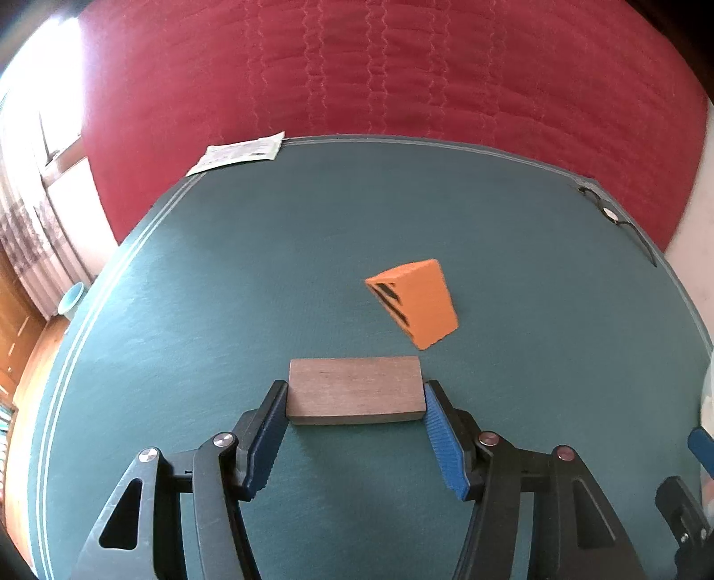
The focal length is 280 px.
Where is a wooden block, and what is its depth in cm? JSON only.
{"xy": [355, 391], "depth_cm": 11.3}
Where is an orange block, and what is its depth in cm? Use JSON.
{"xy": [417, 304], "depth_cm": 14.1}
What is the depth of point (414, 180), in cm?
27.0
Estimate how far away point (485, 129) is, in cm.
36.3
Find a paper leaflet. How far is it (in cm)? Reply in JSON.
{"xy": [241, 150], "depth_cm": 34.3}
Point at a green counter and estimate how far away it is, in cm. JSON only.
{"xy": [201, 290], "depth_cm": 17.3}
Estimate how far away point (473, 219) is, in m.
0.225
